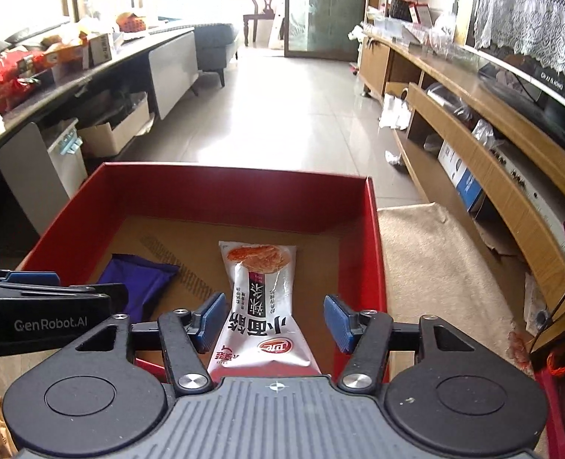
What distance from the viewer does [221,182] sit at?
0.250 m

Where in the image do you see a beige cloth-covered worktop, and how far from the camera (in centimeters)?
(426, 266), 24.6 centimeters

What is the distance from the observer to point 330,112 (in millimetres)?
1187

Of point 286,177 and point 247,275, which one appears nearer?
point 247,275

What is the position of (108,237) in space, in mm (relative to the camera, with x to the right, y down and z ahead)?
(-192, 8, 266)

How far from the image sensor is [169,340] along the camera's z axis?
7.2 cm

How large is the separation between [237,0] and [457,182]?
3266mm

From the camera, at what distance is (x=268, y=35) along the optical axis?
2.461 meters

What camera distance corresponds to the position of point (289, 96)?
1318 mm

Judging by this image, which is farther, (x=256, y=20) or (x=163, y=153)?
(x=256, y=20)

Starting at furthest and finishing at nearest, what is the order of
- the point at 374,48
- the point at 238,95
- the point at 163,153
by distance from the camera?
the point at 238,95 → the point at 374,48 → the point at 163,153

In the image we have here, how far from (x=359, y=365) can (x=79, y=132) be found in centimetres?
83.2

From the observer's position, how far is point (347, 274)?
9.11 inches

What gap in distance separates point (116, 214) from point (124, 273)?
93 mm

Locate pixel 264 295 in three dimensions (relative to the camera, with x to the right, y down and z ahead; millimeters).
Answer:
(-13, 49, 203)

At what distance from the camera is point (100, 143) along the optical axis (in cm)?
62.3

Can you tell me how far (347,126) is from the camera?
1.081m

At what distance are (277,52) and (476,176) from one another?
97.01 inches
